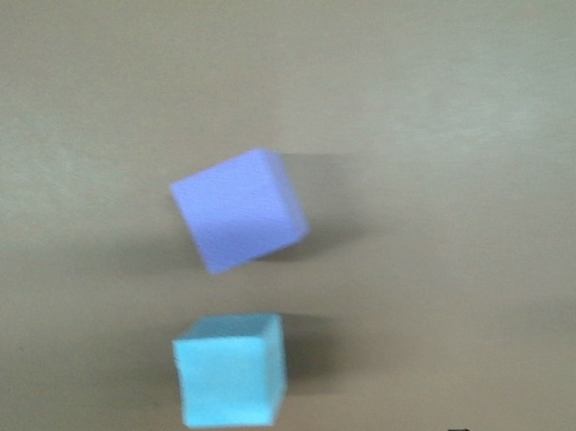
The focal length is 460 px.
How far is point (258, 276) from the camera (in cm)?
33.9
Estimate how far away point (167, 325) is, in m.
0.349
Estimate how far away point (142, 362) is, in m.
0.357
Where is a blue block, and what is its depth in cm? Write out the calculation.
Pixel: (240, 208)
Edge pixels: (221, 163), (260, 256)
Size in the image = sqrt((260 - 221)^2 + (256 - 163)^2) = 101 px
Real size: about 5.8 cm
Distance from the camera = focal length * real size / size in the image = 460 * 5.8 / 101 = 26.4 cm
